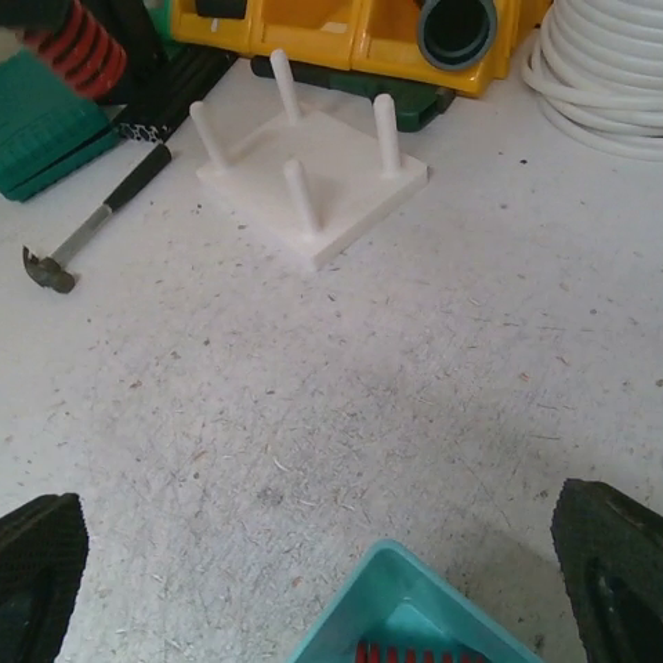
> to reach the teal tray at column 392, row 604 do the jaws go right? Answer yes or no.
yes
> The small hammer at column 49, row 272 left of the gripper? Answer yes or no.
yes
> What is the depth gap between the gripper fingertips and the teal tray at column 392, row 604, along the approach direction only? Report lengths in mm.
90 mm
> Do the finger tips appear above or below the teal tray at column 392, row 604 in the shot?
above
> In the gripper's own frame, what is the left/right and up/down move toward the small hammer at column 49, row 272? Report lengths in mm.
left by 210 mm, then down by 78 mm
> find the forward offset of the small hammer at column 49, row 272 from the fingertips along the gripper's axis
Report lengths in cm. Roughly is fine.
32 cm
